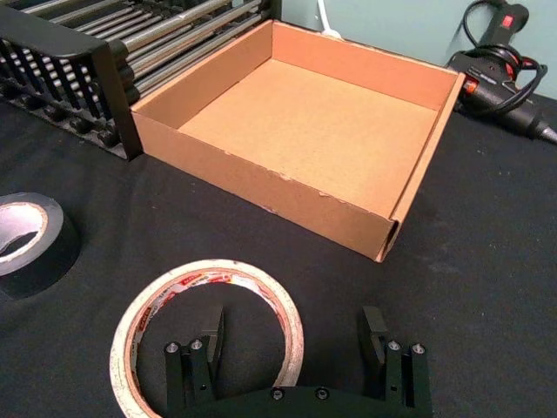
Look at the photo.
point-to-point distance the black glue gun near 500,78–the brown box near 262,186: 24.1 centimetres
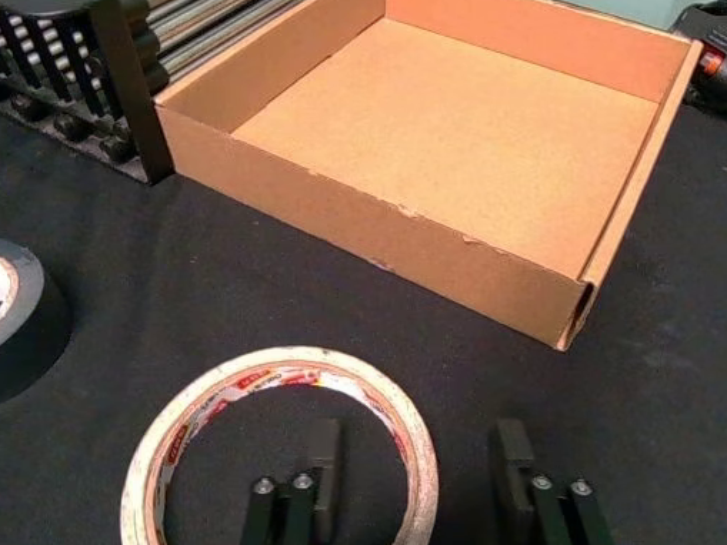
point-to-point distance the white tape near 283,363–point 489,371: 7.4 centimetres
